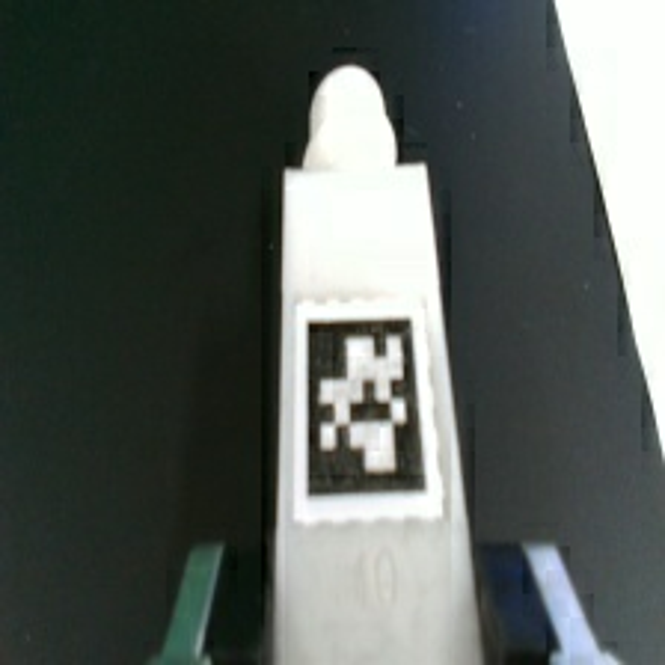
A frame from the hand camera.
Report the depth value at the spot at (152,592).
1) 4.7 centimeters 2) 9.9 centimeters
2

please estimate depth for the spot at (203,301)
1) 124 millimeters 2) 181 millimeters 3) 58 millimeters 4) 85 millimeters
1

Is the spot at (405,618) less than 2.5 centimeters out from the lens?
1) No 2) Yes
1

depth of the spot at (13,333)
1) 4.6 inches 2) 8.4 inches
1

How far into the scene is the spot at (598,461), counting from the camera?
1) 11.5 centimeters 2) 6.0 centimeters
1

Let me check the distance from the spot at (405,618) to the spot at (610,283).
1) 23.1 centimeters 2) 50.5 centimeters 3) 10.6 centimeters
3

